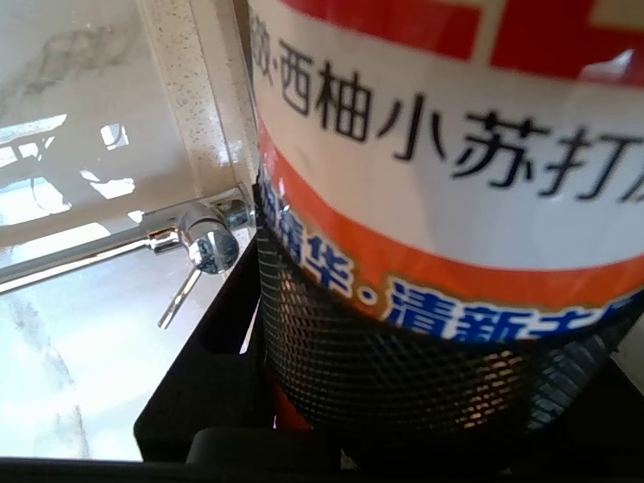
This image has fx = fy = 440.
From the spot at pixel (92, 214), how far is the spot at pixel (198, 145)? Measure in centimetres. Answer in a sentence.
Between the spot at pixel (92, 214) and the spot at pixel (198, 145), the distance is 13.4 centimeters.
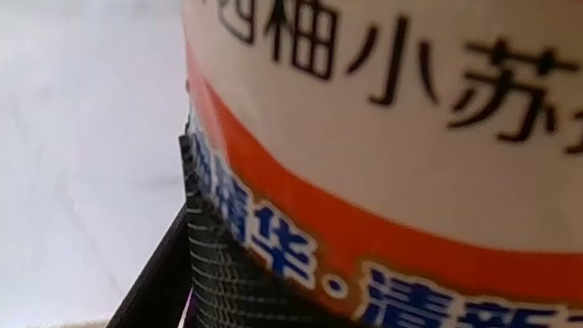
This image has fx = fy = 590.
From the spot at pixel (355, 323), how far is the spot at pixel (53, 41)? Measure in centimetres. Answer in a sentence.
Between the spot at pixel (355, 323) and the spot at pixel (53, 41), the distance is 27.3 centimeters.
